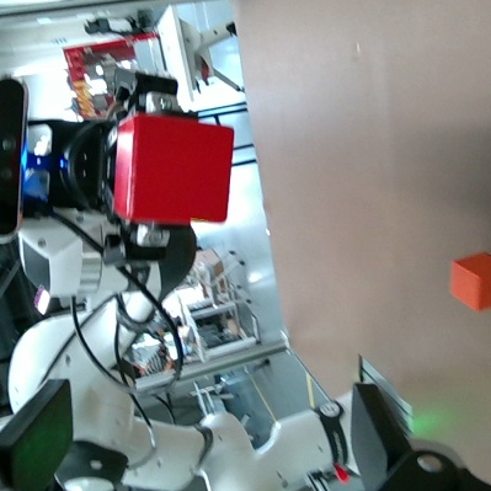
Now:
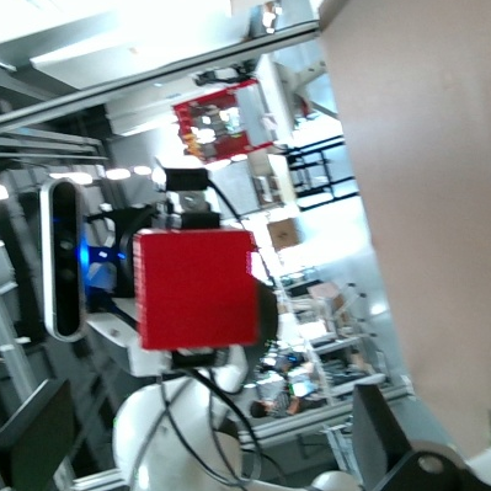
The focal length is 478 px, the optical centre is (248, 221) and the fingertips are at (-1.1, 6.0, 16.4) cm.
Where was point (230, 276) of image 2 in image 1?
[214, 163]
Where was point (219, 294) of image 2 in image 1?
[202, 178]
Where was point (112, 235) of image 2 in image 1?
[48, 145]
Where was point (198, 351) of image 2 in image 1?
[158, 240]
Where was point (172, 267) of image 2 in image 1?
[163, 148]
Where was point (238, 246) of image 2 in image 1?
[223, 139]
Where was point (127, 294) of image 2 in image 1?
[63, 203]
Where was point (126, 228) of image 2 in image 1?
[68, 137]
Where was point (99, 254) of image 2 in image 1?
[35, 160]
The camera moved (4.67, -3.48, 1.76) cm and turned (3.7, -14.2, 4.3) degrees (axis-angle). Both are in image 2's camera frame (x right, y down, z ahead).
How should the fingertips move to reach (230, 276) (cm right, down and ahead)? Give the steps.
In image 1: (214, 163)
Lens distortion: small
With the camera's turn undone = (214, 163) rotated by (-3.7, 14.2, -4.3) degrees = (330, 192)
Disparity in x = 330 - 230 = 100 px
Pixels from centre = 330 - 248 = 82 px
Depth = (focal length * move right - pixels from centre * move ahead) / disparity = (478 * 4.67 - 82 * 1.76) / 100 = (2232.26 - 144.32) / 100 = 2087.94 / 100 = 20.9 cm
Right of the camera = (x - centre x) * depth / focal length = (230 - 248) * 20.9 / 478 = -0.8 cm
Down from the camera = (y - centre y) * depth / focal length = (276 - 221) * 20.9 / 478 = 2.4 cm
From the fingertips = (right, down, depth) - fingertips = (-0.8, 2.4, 20.9) - (-1.1, 6.0, 16.4) = (0.3, -3.6, 4.5) cm
Would closing now pinch that exact spot? no
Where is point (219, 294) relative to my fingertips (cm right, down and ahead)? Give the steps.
In image 1: (202, 178)
Lens distortion: small
With the camera's turn undone = (202, 178) rotated by (-3.7, 14.2, -4.3) degrees = (319, 208)
Disparity in x = 319 - 219 = 100 px
Pixels from centre = 319 - 248 = 71 px
Depth = (focal length * move right - pixels from centre * move ahead) / disparity = (478 * 4.67 - 71 * 1.76) / 100 = (2232.26 - 124.96) / 100 = 2107.3 / 100 = 21.1 cm
Right of the camera = (x - centre x) * depth / focal length = (219 - 248) * 21.1 / 478 = -1.3 cm
Down from the camera = (y - centre y) * depth / focal length = (294 - 221) * 21.1 / 478 = 3.2 cm
From the fingertips = (right, down, depth) - fingertips = (-1.3, 3.2, 21.1) - (-1.1, 6.0, 16.4) = (-0.2, -2.8, 4.7) cm
Would closing now pinch that exact spot? no
